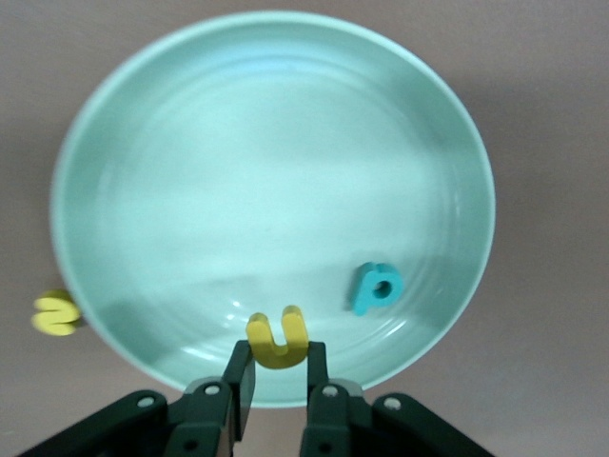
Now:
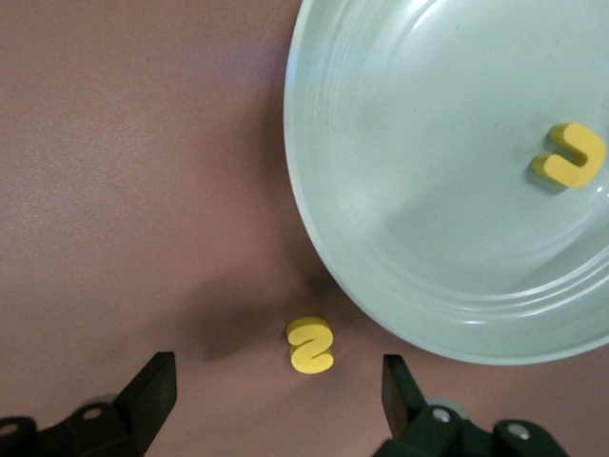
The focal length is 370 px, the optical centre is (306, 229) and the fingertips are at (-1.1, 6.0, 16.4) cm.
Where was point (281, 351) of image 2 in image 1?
[27, 310]
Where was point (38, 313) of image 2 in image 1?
out of view
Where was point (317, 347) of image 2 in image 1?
[60, 318]
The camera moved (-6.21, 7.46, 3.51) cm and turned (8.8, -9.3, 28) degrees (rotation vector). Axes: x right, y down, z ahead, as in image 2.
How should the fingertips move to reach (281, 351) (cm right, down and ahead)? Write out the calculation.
In image 1: (27, 310)
Lens distortion: small
With the camera's turn undone = (27, 310) rotated by (-8.8, 9.3, -28) degrees = (174, 467)
Disparity in y = 467 - 351 = 116 px
Pixels from centre = 467 - 229 = 238 px
Depth = (focal length · move down - pixels from centre · move ahead) / disparity = (370 · 7.46 - 238 · 3.51) / 116 = (2760.2 - 835.38) / 116 = 1924.82 / 116 = 16.6 cm
Right of the camera = (x - centre x) · depth / focal length = (281 - 306) · 16.6 / 370 = -1.1 cm
Down from the camera = (y - centre y) · depth / focal length = (351 - 229) · 16.6 / 370 = 5.5 cm
Offset = (right, down, depth) - fingertips = (-1.1, 5.5, 16.6) - (-1.1, 6.0, 16.4) = (0.0, -0.5, 0.2) cm
If I closed now, would that point be between the fingertips? yes
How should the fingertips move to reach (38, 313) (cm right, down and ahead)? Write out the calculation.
In image 1: out of view, so can't triangulate
Estimated depth ≈ 15.5 cm
Right of the camera ≈ -11.4 cm
Down from the camera ≈ 3.6 cm
Offset = (right, down, depth) - fingertips = (-11.4, 3.6, 15.5) - (-1.1, 6.0, 16.4) = (-10.3, -2.4, -0.9) cm
If I closed now, would that point be between the fingertips? no
